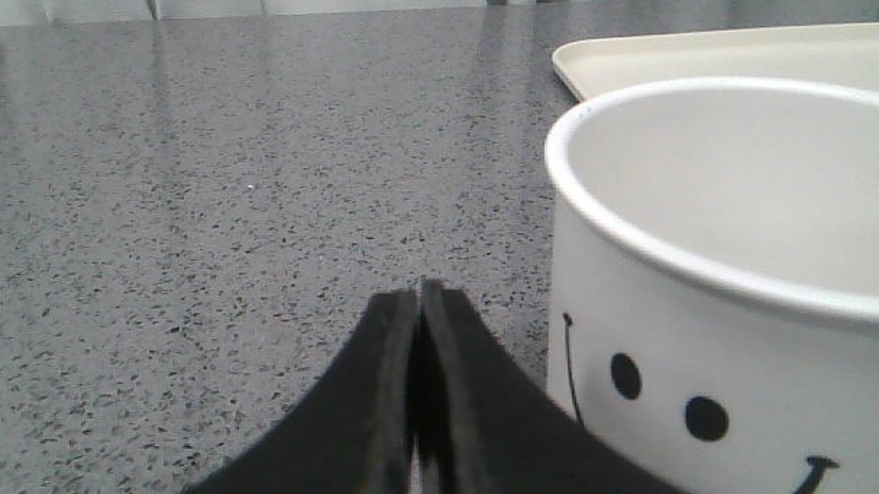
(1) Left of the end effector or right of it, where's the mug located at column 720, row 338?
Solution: right
